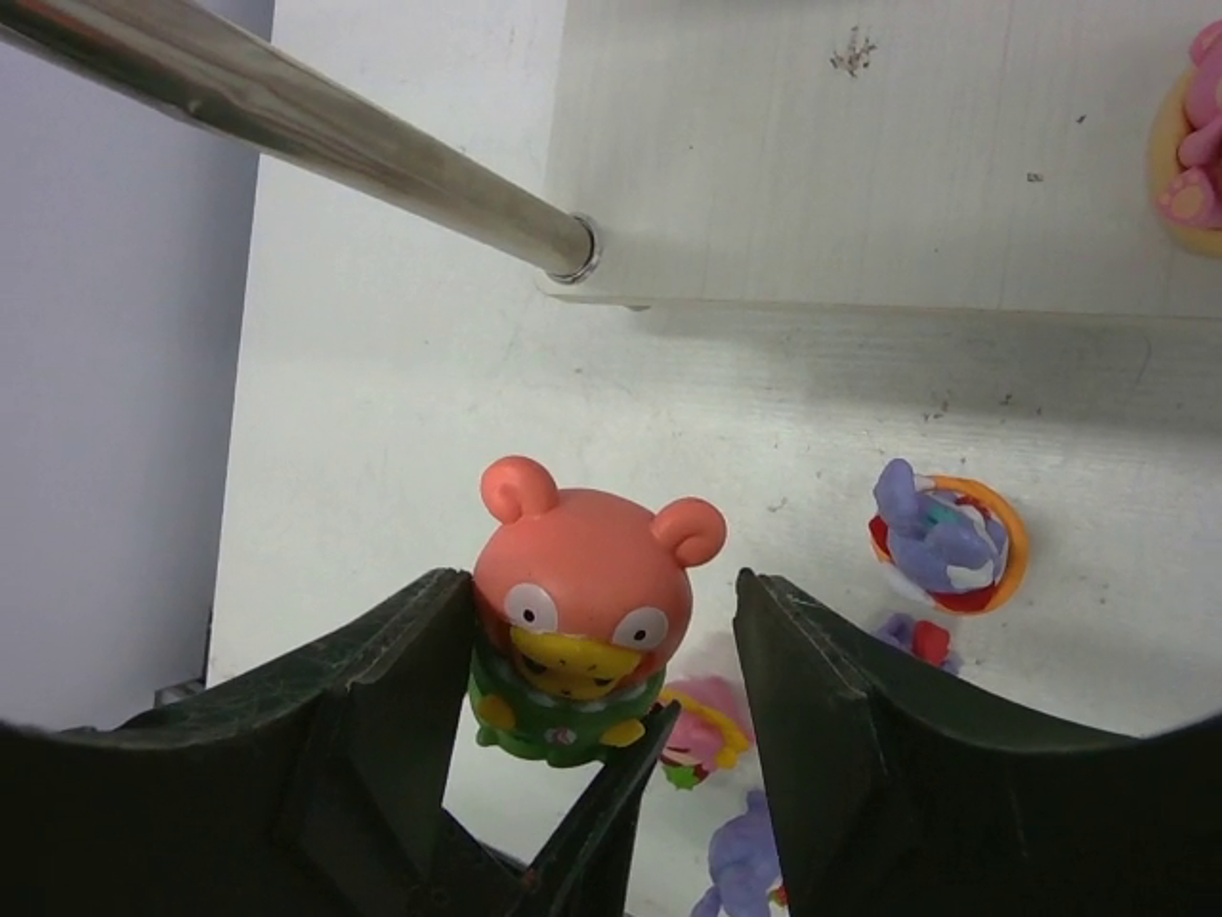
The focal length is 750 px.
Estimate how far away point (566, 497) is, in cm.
13.9
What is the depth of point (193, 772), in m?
0.05
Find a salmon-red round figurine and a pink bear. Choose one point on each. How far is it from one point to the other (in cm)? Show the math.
Salmon-red round figurine: pixel (583, 587), depth ≈ 12.5 cm
Pink bear: pixel (1190, 201), depth ≈ 19.4 cm
Difference in the image plane ≈ 17.9 cm
Depth difference = 19.4 - 12.5 = 6.9 cm
Total distance = sqrt(difference in the image plane^2 + depth difference^2) = sqrt(17.9^2 + 6.9^2) = 19.2 cm
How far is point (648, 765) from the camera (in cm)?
15.8
